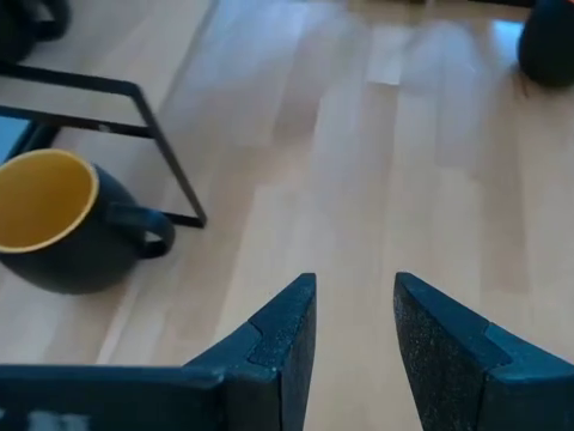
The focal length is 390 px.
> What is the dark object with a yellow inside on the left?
It's a mug with a handle.
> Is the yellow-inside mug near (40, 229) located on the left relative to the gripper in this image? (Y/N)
Y
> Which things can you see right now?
A dark mug, a black metal frame, dark objects at the top corners, a wooden surface, and my gripper fingers.
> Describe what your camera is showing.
My open gripper is over a light wooden surface, with a dark mug with a yellow inside and a black metal frame on the left, and other dark objects partly in view at the top corners.
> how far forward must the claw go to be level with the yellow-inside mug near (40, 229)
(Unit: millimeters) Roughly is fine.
198 mm
